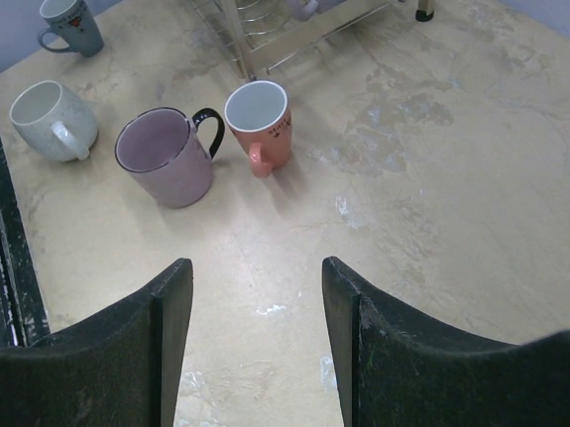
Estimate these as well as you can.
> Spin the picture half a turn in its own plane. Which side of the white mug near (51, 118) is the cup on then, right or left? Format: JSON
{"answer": "left"}
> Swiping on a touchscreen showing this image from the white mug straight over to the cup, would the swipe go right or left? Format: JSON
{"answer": "right"}
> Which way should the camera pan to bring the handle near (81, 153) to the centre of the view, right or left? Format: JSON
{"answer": "left"}
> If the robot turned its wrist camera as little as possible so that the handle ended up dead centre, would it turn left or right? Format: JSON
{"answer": "left"}
